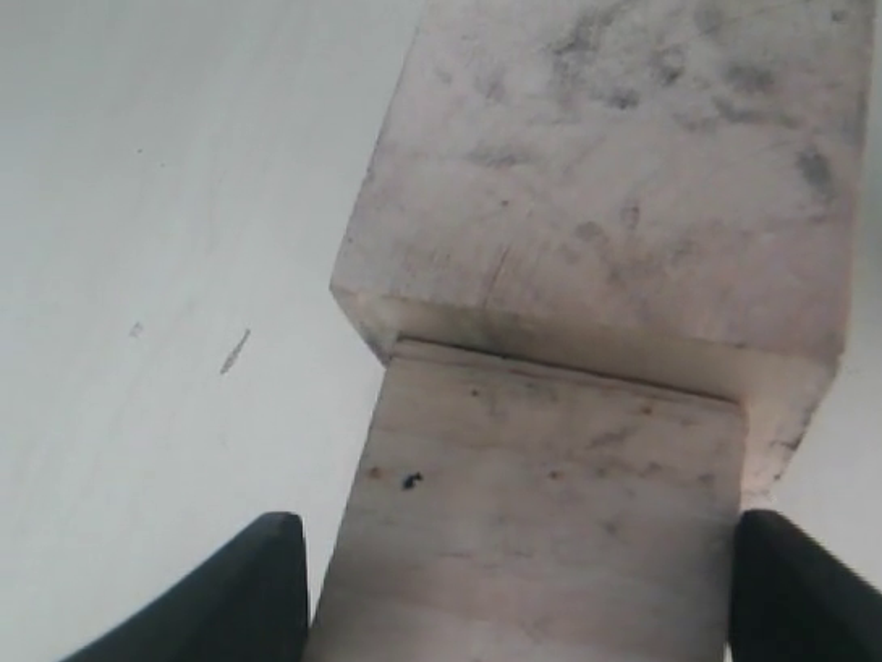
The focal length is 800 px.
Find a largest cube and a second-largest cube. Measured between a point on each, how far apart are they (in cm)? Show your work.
Largest cube: at (631, 170), depth: about 11.8 cm
Second-largest cube: at (534, 593), depth: about 11.3 cm
Difference in the image plane: about 6.2 cm
Depth difference = 11.8 - 11.3 = 0.5 cm
Straight-line distance = sqrt(difference in the image plane^2 + depth difference^2) = sqrt(6.2^2 + 0.5^2) = 6.2 cm
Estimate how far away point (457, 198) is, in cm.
12.2
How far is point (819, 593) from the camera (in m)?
0.092
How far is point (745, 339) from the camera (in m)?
0.105
